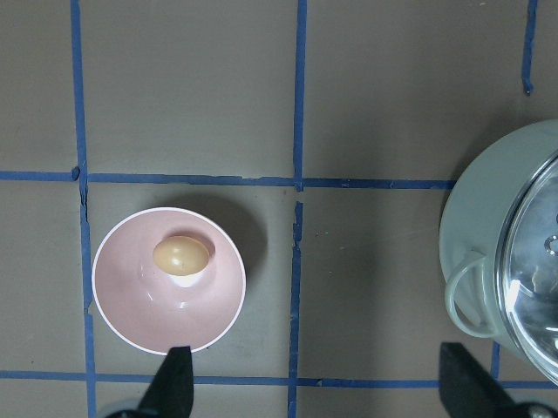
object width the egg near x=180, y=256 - 57 mm
